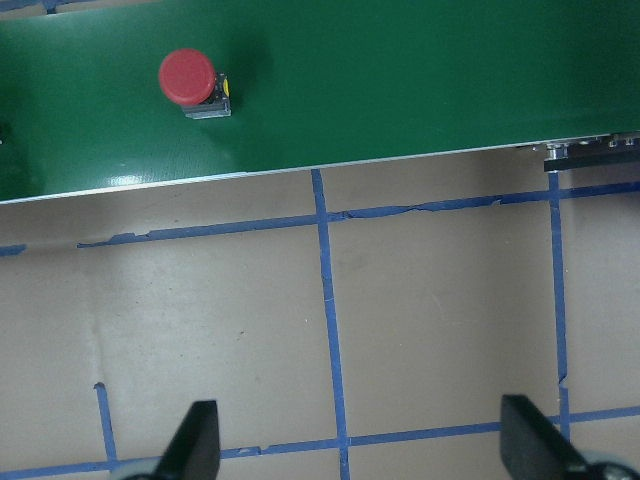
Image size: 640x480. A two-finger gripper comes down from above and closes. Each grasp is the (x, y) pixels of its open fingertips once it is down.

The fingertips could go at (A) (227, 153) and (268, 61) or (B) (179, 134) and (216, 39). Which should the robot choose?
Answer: B

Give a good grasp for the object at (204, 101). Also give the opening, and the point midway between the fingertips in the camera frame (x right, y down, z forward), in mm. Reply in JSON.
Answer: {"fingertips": [[157, 89], [237, 83]], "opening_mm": 62, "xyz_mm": [-96, -118, 359]}

